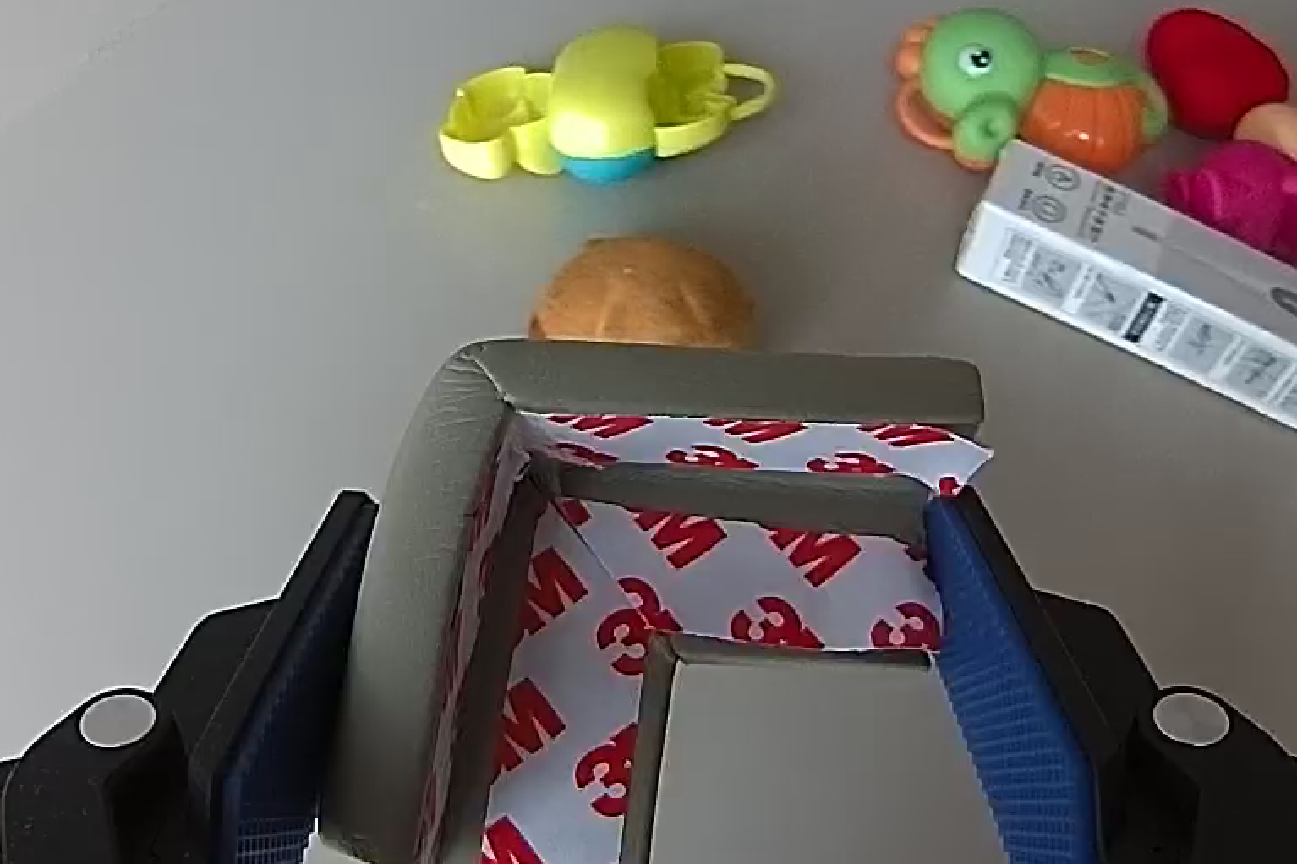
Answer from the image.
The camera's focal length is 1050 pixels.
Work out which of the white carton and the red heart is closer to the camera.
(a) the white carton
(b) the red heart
a

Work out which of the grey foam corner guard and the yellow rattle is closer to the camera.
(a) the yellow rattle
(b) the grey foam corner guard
b

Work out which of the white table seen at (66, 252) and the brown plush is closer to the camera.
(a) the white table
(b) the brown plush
b

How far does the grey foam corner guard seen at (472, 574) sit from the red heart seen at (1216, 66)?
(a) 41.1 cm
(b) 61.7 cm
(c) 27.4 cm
c

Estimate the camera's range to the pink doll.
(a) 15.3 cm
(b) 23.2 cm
b

